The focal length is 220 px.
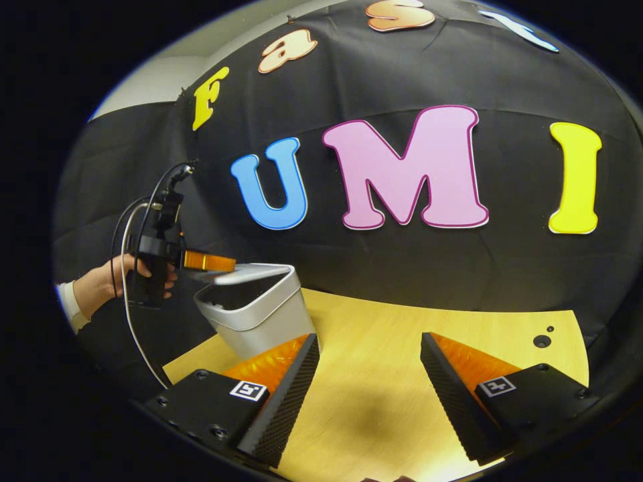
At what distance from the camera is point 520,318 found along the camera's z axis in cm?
39.1

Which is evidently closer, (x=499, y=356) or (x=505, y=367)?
(x=505, y=367)

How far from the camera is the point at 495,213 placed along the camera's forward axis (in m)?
0.336

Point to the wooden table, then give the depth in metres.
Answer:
(385,388), 0.359 metres

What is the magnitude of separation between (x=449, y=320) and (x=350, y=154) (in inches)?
23.39

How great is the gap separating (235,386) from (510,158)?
20.43 inches

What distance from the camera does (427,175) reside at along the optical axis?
38.8 cm

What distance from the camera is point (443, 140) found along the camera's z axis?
0.335 metres

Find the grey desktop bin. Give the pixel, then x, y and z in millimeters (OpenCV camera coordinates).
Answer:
[261, 320], at (-118, 165, 369)

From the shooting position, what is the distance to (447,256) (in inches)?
17.87

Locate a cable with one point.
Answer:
(132, 331)

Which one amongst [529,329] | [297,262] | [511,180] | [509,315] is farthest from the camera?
[297,262]

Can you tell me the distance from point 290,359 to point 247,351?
1.249 ft

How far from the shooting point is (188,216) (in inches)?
37.30

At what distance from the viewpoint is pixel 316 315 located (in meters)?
0.722

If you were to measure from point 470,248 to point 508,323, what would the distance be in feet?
1.050

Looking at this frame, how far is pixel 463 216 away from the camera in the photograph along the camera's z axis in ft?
1.254

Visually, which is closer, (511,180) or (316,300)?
(511,180)

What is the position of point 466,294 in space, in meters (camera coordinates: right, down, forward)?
(0.393, 0.168, 0.475)

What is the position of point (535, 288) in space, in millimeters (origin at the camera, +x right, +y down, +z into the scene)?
(552, 141, 337)
